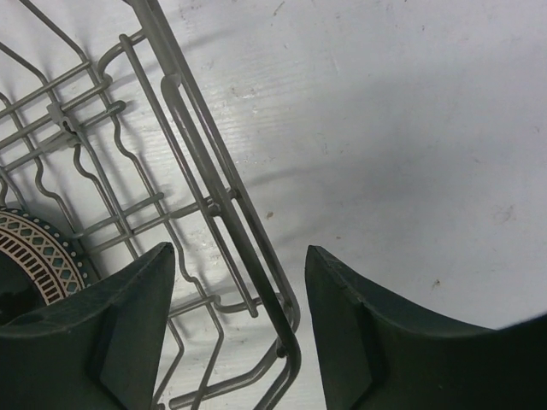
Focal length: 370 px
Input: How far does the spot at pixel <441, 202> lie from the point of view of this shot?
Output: about 21.5 cm
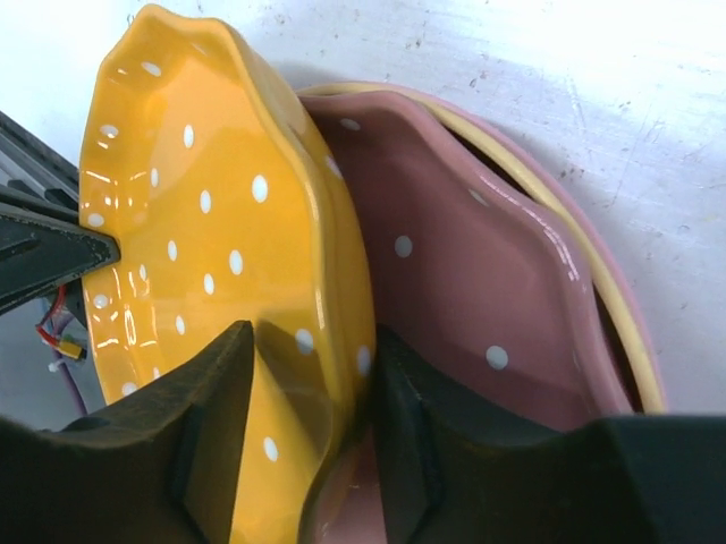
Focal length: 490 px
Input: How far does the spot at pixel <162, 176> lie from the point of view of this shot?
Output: about 19.2 cm
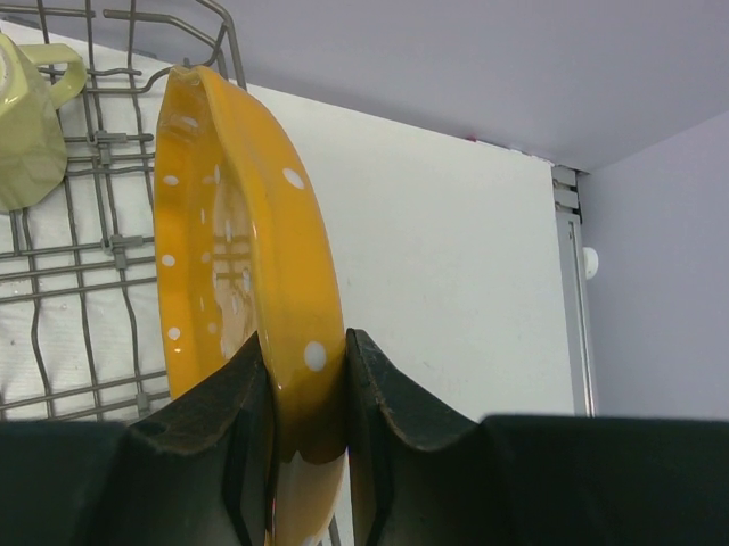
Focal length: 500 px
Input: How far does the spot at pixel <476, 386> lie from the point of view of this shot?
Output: about 47.8 cm
